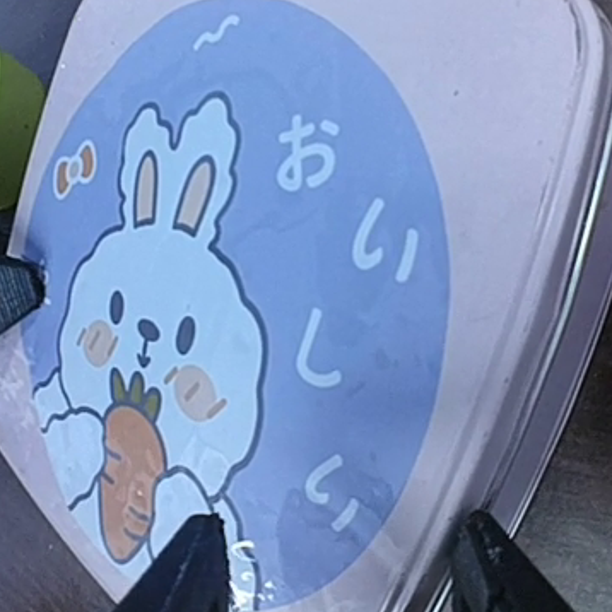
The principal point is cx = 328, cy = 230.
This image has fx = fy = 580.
Compute the offset of the lid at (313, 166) from the fingertips (where they meet when closed) in the camera frame, x right, y down, z forward, in m.
Answer: (-0.005, -0.068, 0.026)
